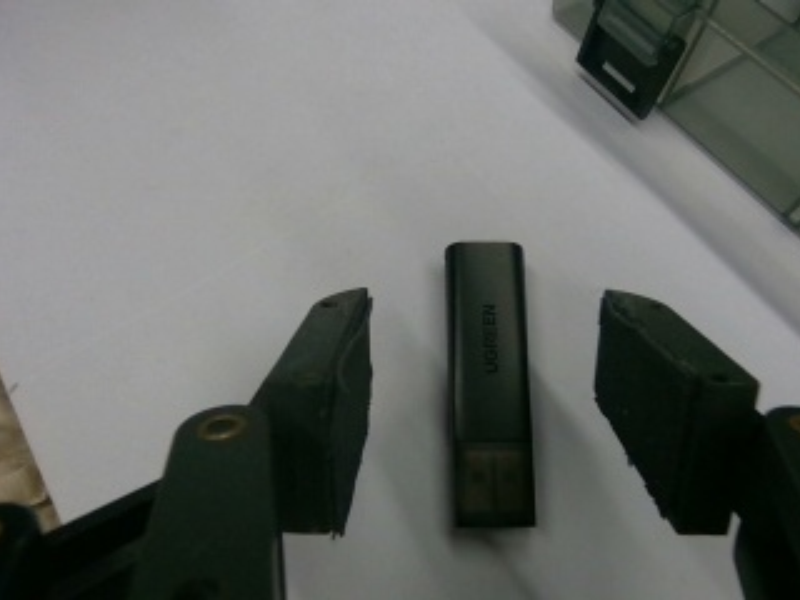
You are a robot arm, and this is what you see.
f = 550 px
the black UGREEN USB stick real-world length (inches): 2.3
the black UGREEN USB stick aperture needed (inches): 0.6
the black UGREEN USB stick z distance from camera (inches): 4.4
